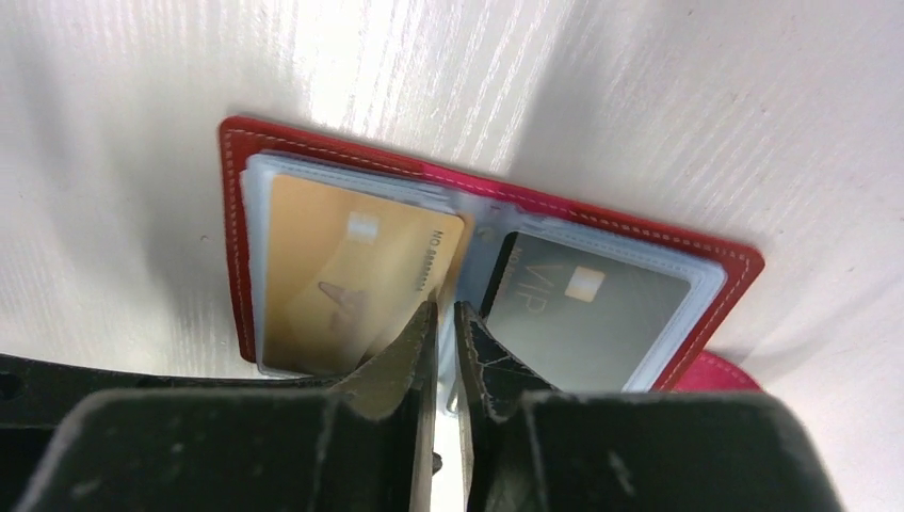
The axial distance from the jaws to the card holder at (529,212) is 1.0 centimeters.
The axial distance from the jaws to the gold card at (359,245) is 0.7 centimeters.
To line up with the gold card at (359,245), the gripper must shift left.
The gap between the jaw tips and the dark VIP card at (579,308) is about 4.2 centimeters.
